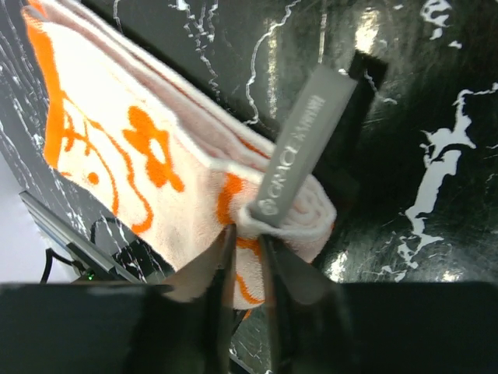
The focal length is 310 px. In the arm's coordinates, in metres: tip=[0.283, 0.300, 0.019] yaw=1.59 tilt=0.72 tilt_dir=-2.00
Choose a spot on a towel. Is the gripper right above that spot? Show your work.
Towel: at (134, 134)
Where the gripper would land: (263, 217)
Offset right in the picture ≈ -0.079 m
Offset up in the picture ≈ 0.031 m
Picture right, in the arm's axes = (cos(yaw), sin(yaw)) = (cos(1.59), sin(1.59)) = (-0.019, 1.000)
Picture up, in the arm's axes = (-sin(yaw), cos(yaw)) = (-1.000, -0.019)
Move = offset right * picture right + offset up * picture up = -0.079 * (-0.019, 1.000) + 0.031 * (-1.000, -0.019) = (-0.029, -0.080) m
Target = tip + move = (0.283, 0.300) + (-0.029, -0.080) = (0.254, 0.220) m
Length of the move = sqrt((-0.029)^2 + (-0.080)^2) = 0.085 m
Lined up (within 0.02 m)? 0.085 >= 0.02, so no
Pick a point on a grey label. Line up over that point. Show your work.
Grey label: at (315, 118)
Where the gripper would land: (263, 217)
Offset right in the picture ≈ 0.031 m
Offset up in the picture ≈ 0.063 m
Picture right, in the arm's axes = (cos(yaw), sin(yaw)) = (cos(1.59), sin(1.59)) = (-0.019, 1.000)
Picture up, in the arm's axes = (-sin(yaw), cos(yaw)) = (-1.000, -0.019)
Move = offset right * picture right + offset up * picture up = 0.031 * (-0.019, 1.000) + 0.063 * (-1.000, -0.019) = (-0.064, 0.030) m
Target = tip + move = (0.283, 0.300) + (-0.064, 0.030) = (0.219, 0.330) m
Length of the move = sqrt((-0.064)^2 + 0.030^2) = 0.071 m
Lined up to begin with (within 0.02 m)? 0.071 >= 0.02, so no
